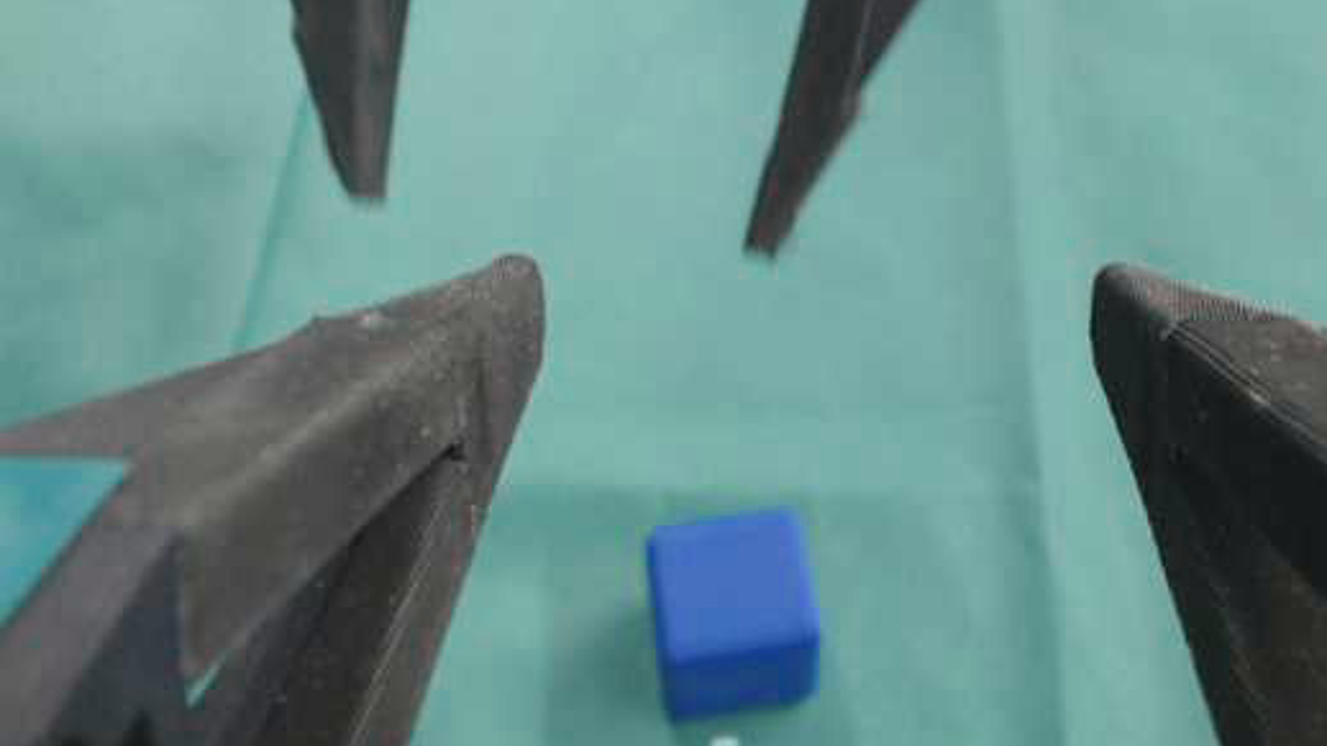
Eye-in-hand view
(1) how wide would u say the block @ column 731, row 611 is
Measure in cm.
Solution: 3.9 cm
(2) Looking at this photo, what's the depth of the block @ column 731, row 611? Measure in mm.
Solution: 389 mm
